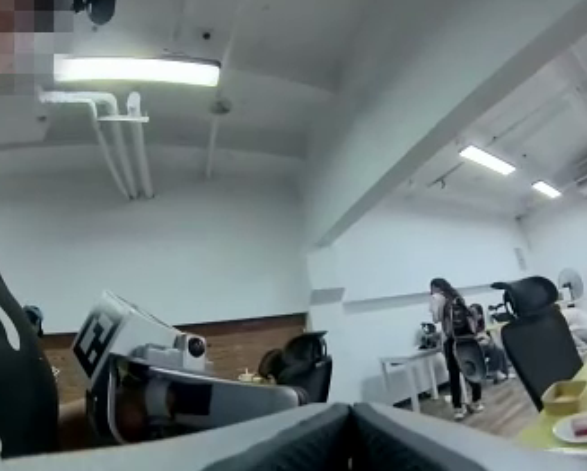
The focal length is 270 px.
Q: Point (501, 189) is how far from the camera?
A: I'd say 4.054 meters.
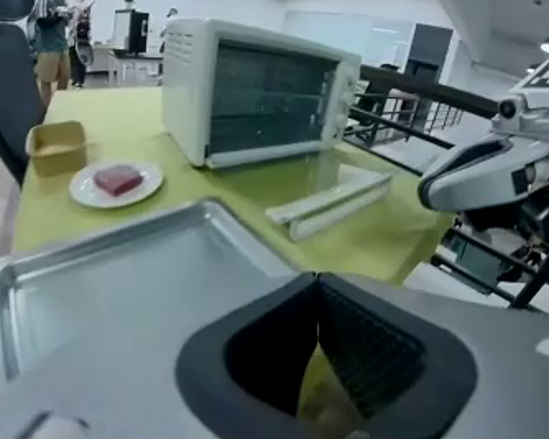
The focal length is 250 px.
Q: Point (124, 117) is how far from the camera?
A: I'd say 0.637 meters.
